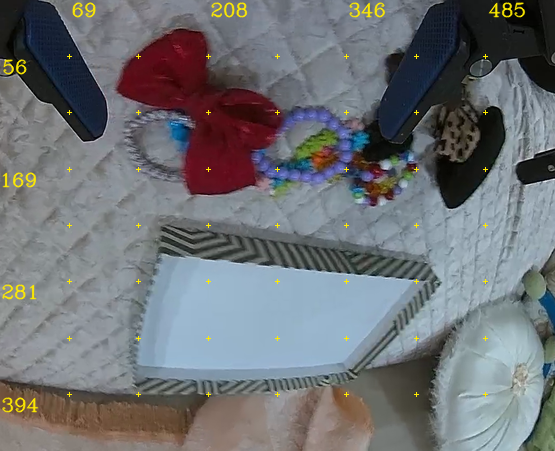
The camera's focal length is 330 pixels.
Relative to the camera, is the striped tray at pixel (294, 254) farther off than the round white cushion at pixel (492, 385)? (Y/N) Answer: N.
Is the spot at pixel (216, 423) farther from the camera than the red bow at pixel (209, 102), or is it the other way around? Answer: The spot at pixel (216, 423).
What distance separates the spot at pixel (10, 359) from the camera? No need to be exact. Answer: The camera is 29 cm from the spot at pixel (10, 359).
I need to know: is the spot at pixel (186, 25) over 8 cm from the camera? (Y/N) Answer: Y.
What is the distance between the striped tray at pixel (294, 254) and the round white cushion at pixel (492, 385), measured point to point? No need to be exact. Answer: Around 52 cm.
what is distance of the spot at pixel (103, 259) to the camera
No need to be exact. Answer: That's 25 cm.
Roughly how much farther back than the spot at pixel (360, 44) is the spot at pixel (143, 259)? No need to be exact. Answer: Something like 6 cm.
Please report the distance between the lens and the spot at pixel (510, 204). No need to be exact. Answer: Close to 38 cm.
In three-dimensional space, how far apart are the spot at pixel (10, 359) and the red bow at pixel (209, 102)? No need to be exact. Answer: Just about 41 cm.
